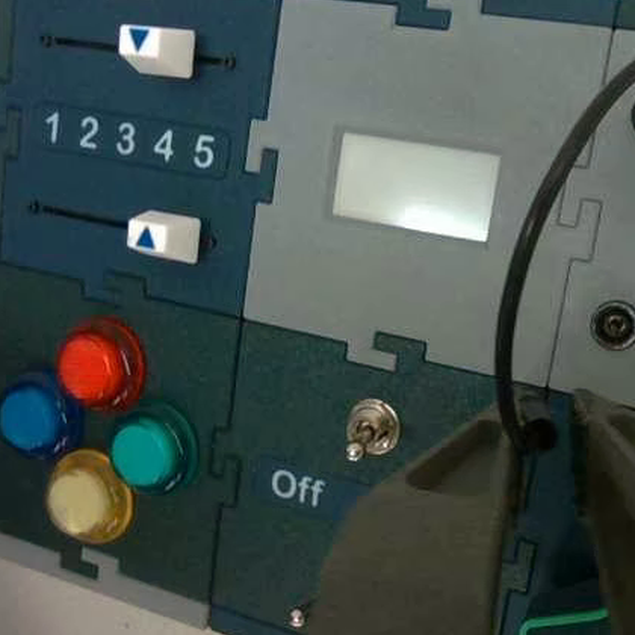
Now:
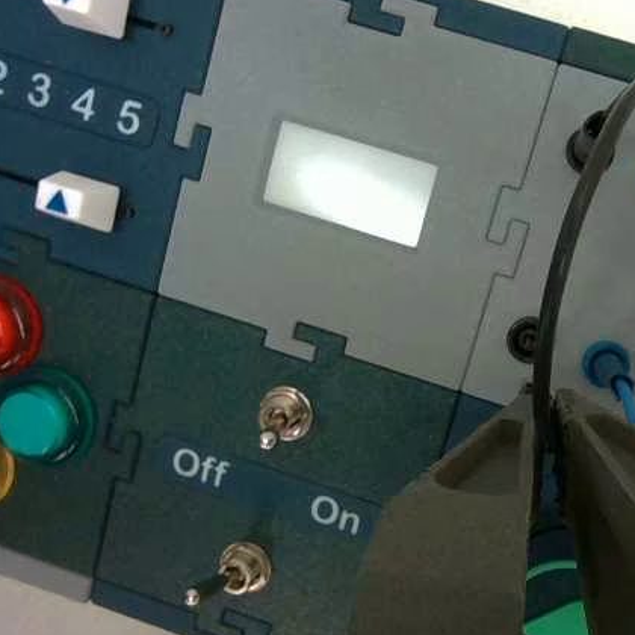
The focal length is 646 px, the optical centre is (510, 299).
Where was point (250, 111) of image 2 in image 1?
[312, 127]
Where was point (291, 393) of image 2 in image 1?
[376, 405]
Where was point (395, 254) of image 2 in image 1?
[465, 251]
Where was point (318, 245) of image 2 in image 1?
[389, 252]
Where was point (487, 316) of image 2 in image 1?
[567, 305]
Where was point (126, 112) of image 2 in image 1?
[201, 147]
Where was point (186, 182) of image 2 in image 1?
[260, 206]
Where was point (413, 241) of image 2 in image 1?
[482, 235]
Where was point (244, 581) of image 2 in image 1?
hidden
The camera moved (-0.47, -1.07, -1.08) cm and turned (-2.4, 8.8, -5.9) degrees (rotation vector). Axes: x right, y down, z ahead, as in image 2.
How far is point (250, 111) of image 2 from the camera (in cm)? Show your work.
Match in image 1: (312, 127)
Lens distortion: small
Without the rotation = (312, 127) rotated by (2.4, -8.8, 5.9) degrees = (216, 60)
Shift in y = 60 - 111 = -51 px
Pixels from centre = 60 - 299 = -239 px
Depth = (focal length * move down - pixels from centre * move ahead) / shift = (646 * (-1.07) - (-239) * (-1.08)) / (-51) = (-691.22 - 258.12) / (-51) = -949.34 / (-51) = 18.6 cm
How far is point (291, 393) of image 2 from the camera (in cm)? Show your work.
Match in image 1: (376, 405)
Lens distortion: small
Without the rotation = (376, 405) rotated by (2.4, -8.8, 5.9) degrees = (260, 362)
Shift in x = 260 - 291 = -31 px
Pixels from centre = 260 - 510 = -250 px
Depth = (focal length * move right - pixels from centre * move ahead) / shift = (646 * (-0.47) - (-250) * (-1.08)) / (-31) = (-303.62 - 270) / (-31) = -573.62 / (-31) = 18.5 cm
